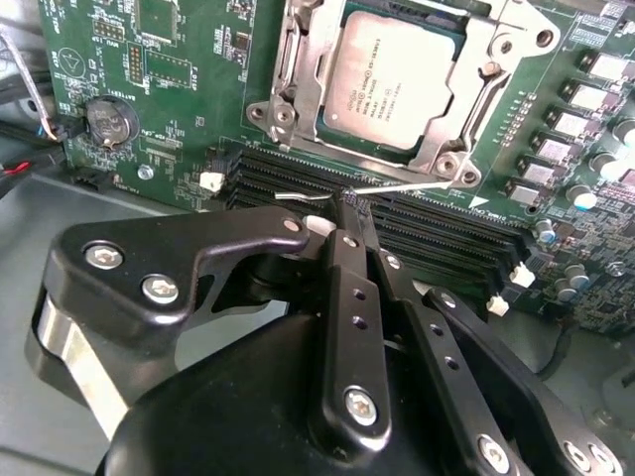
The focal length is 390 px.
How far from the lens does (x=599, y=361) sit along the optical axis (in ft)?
0.629

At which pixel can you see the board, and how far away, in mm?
[179, 60], 160 mm

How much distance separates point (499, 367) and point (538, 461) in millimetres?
23

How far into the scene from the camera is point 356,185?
0.580 feet

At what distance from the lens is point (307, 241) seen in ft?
0.387

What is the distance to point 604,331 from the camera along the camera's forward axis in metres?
0.204

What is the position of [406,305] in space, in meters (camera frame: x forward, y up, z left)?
(0.103, -0.019, -0.024)

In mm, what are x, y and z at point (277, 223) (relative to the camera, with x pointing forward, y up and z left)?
(115, 3, 11)

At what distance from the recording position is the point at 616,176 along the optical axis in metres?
0.148

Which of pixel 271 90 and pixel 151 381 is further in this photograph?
pixel 271 90

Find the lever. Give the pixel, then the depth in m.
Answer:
(408, 188), 0.175 m

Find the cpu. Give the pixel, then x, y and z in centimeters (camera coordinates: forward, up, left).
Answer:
(391, 74), at (14.1, 5.8, -2.7)

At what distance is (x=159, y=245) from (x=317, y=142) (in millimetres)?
96

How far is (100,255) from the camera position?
0.074 m

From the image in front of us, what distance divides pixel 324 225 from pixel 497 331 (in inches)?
4.62

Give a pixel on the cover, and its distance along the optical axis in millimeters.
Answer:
(463,85), 140 millimeters

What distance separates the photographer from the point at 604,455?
8.2 cm

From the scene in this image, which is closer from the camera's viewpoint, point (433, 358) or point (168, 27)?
point (433, 358)

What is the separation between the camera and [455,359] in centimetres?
8.8

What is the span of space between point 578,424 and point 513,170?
0.342ft

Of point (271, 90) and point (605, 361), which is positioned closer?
point (271, 90)
